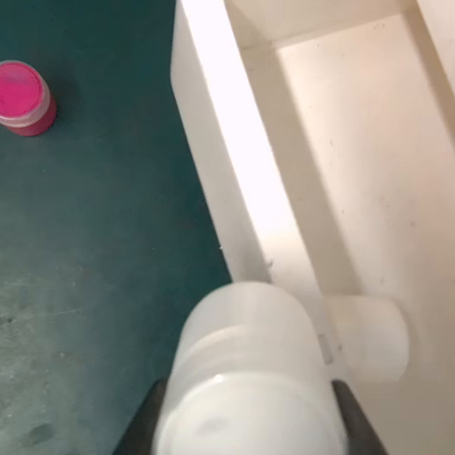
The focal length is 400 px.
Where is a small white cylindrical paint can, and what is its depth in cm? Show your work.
Pixel: (247, 422)
Edge pixels: (159, 412), (339, 412)
Apparent size = 339 − 159 = 180 px
Actual size ≈ 3.0 cm
Distance = focal length × actual size ÷ apparent size = 400 × 3.0 ÷ 180 = 6.7 cm
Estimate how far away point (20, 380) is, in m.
0.237
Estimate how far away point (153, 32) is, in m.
0.298
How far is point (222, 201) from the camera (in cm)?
15.4
